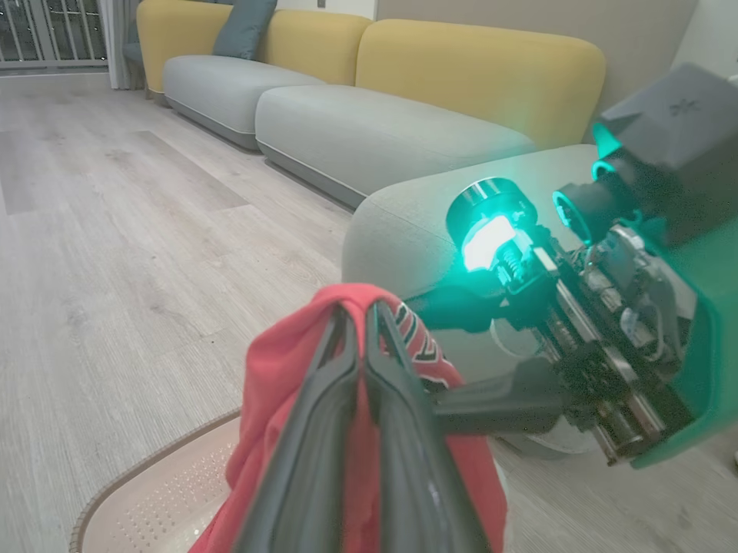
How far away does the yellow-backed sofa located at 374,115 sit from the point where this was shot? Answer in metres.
1.34 meters

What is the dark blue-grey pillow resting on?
the sofa

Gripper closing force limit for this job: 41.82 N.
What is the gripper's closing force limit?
The gripper's closing force limit is 41.82 N.

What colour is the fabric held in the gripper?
red

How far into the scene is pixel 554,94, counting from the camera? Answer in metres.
1.41 meters

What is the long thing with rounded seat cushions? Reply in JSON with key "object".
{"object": "sofa"}

